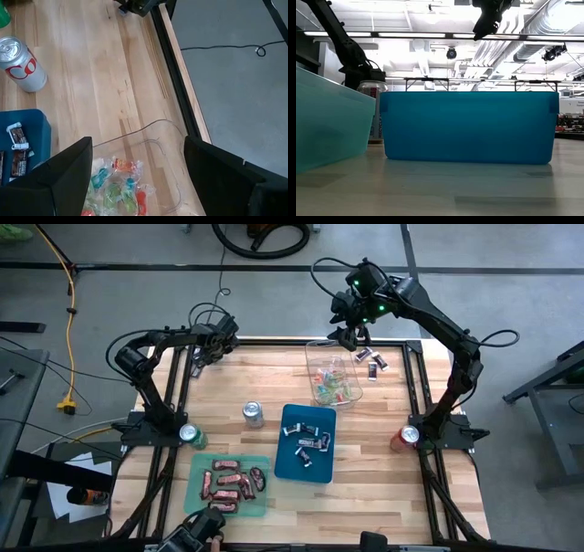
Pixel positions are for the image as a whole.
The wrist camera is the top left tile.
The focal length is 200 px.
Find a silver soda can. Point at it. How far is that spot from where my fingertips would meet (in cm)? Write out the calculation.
Where the fingertips would meet: pixel (141, 144), depth ≈ 10.9 cm
Silver soda can: pixel (19, 64), depth ≈ 36.2 cm
Ahead = object depth − fingertip depth = 36.2 − 10.9 = 25.3 cm
Right of the fingertips ≈ -19.9 cm
Down from the fingertips ≈ -10.3 cm
Distance = √(ahead² + right² + down²) = √(25.3² + (-19.9)² + (-10.3)²) = 33.8 cm
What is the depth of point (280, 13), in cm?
164.5
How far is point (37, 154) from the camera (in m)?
0.414
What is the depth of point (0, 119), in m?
0.404
